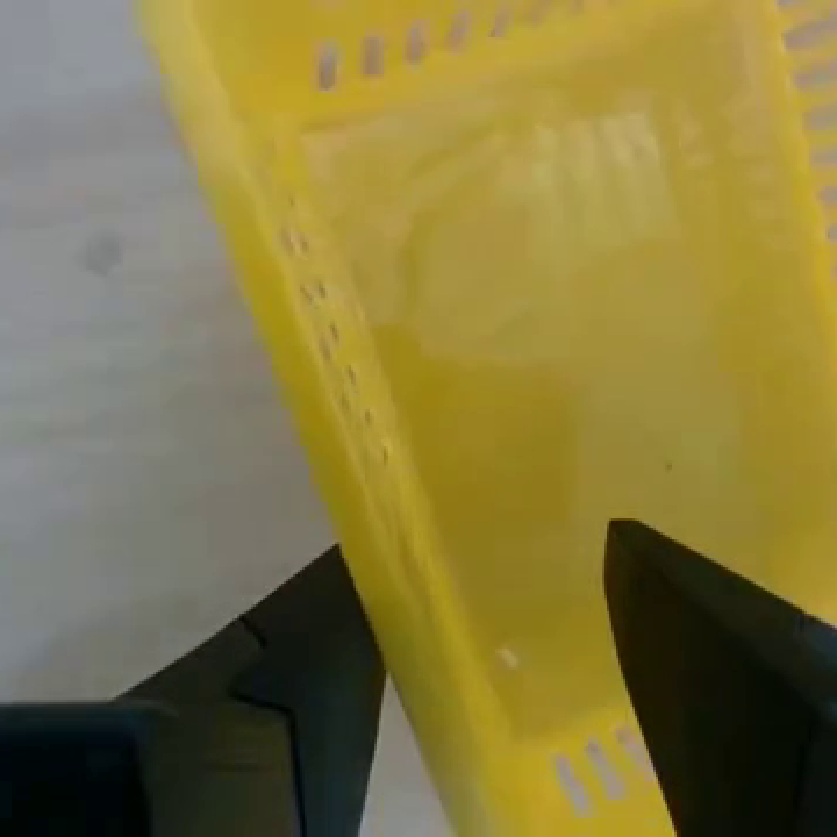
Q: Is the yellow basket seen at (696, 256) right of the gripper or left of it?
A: right
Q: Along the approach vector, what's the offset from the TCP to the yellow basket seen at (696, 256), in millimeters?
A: 47
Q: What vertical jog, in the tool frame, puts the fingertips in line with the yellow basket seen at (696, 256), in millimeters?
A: up by 37
